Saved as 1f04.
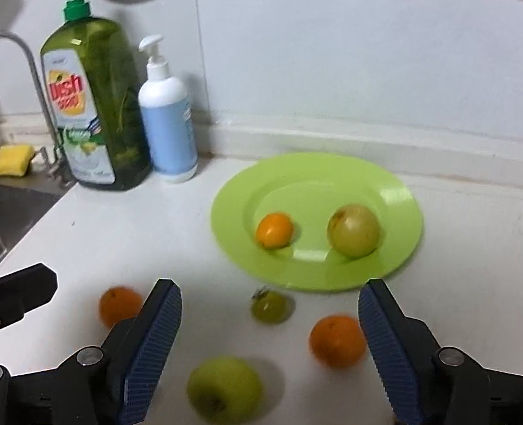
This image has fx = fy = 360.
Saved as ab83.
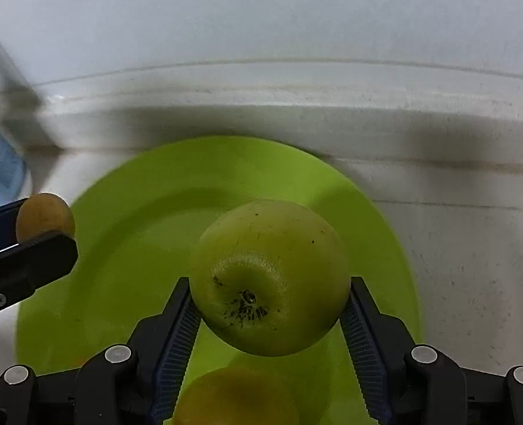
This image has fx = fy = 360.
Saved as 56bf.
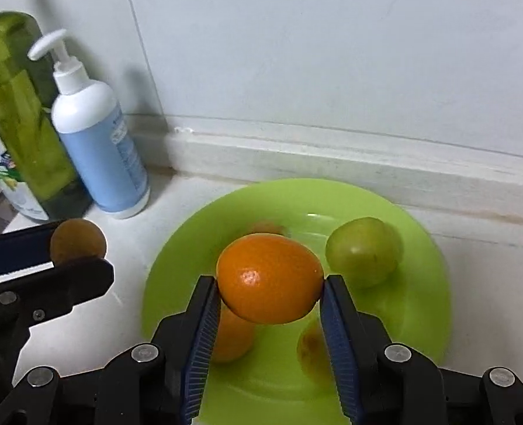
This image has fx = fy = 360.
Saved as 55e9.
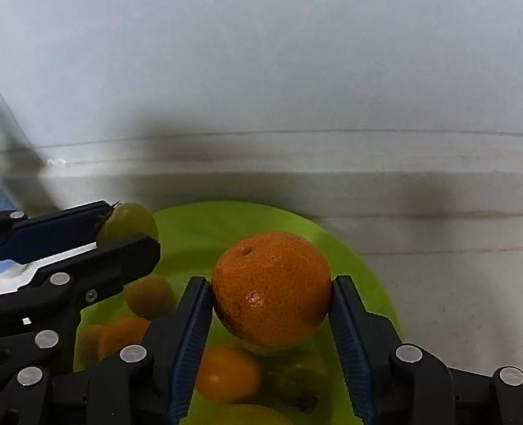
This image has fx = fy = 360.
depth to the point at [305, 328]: 0.108 metres
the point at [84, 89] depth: 0.204 metres
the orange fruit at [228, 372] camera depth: 0.156 metres
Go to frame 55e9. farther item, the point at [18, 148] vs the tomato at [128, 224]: The point at [18, 148]
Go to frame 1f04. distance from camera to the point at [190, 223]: 0.396 metres
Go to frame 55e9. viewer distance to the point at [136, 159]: 0.244 metres
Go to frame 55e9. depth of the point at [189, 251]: 0.228 metres
